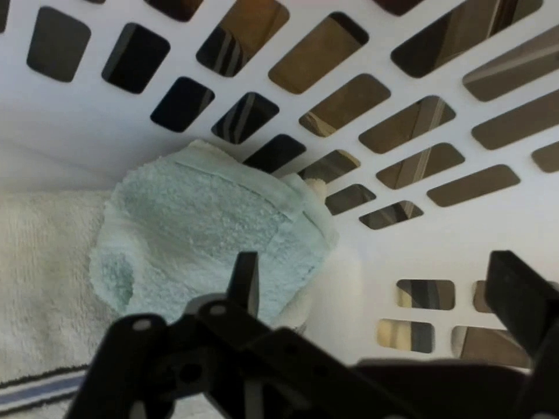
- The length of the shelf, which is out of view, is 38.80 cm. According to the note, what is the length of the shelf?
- The shelf is 38.80 cm long.
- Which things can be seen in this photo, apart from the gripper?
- towels, a white slotted basket
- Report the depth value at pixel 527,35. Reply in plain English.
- Pixel 527,35 has a depth from the camera of 169 millimetres.
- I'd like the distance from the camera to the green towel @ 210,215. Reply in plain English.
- The estimated depth of the green towel @ 210,215 from the camera is 232 millimetres.
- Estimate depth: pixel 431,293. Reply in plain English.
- Pixel 431,293 appears at a camera distance of 320 millimetres.
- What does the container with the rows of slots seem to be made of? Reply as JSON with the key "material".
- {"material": "plastic"}
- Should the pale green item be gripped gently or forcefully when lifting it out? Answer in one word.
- Gently
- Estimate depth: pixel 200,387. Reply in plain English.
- Pixel 200,387 sits 116 millimetres from the camera.
